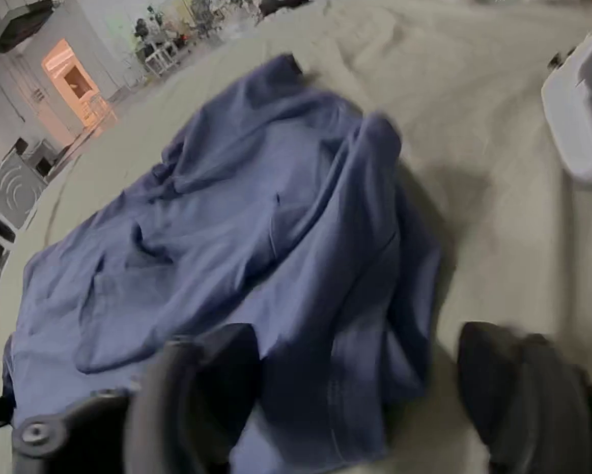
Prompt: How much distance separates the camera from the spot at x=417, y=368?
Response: 98 mm

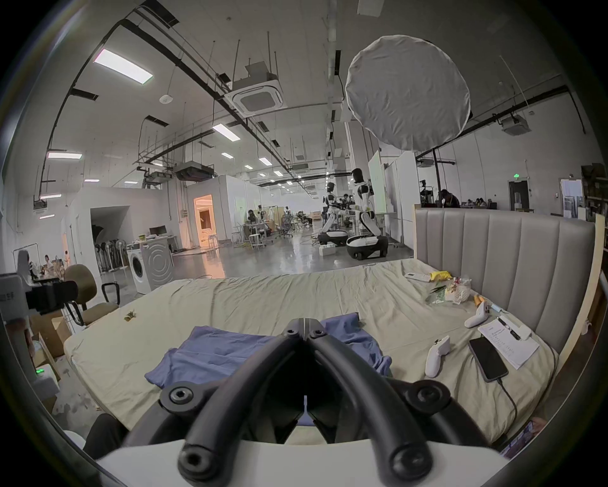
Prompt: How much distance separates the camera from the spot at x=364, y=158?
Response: 5555 mm

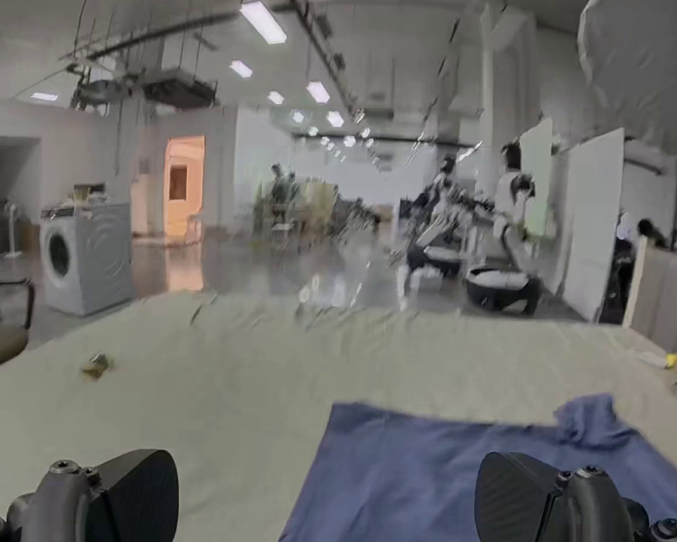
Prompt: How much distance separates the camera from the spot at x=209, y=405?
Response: 545 mm

